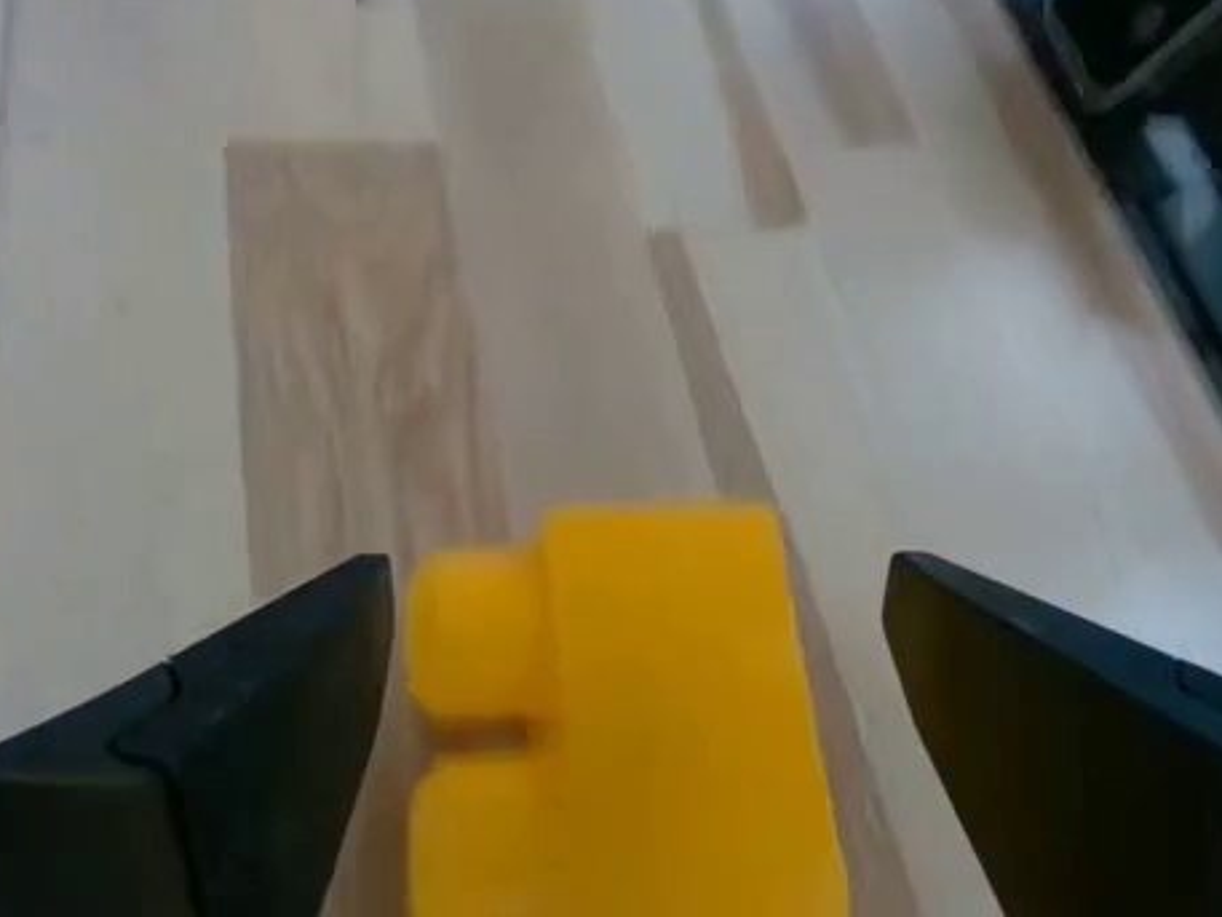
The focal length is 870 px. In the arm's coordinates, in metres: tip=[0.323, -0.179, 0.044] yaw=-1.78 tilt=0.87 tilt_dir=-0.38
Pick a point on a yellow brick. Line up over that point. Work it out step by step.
Yellow brick: at (624, 704)
Going straight down, the gripper lands at: (630, 624)
Offset right in the image ~ 0.000 m
Offset up in the image ~ -0.010 m
Image right, in the arm's axes = (cos(yaw), sin(yaw)) = (cos(-1.78), sin(-1.78)) = (-0.208, -0.978)
Image up, in the arm's axes = (-sin(yaw), cos(yaw)) = (0.978, -0.208)
Move = offset right * image right + offset up * image up = 0.000 * (-0.208, -0.978) + (-0.010) * (0.978, -0.208) = (-0.010, 0.002) m
Target = tip + move = (0.323, -0.179) + (-0.010, 0.002) = (0.313, -0.177) m
Length of the move = sqrt((-0.010)**2 + 0.002**2) = 0.010 m
Lined up already (within 0.02 m)? 0.010 < 0.02, so yes
